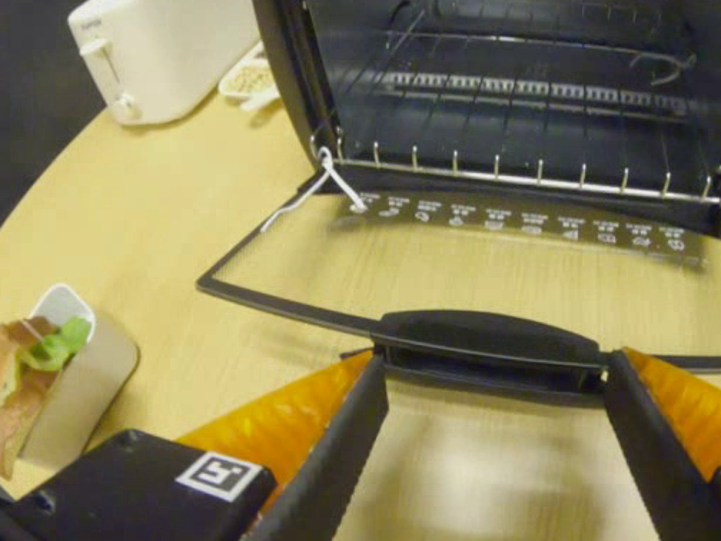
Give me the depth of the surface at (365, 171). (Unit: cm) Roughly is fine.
28 centimetres
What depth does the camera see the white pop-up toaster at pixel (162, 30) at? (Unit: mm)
325 millimetres
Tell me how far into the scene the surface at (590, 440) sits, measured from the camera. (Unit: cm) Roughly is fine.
18 centimetres
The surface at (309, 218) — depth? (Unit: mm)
291 millimetres
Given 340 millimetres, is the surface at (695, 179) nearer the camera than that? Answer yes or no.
yes
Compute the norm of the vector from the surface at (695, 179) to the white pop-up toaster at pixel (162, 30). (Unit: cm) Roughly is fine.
43 centimetres
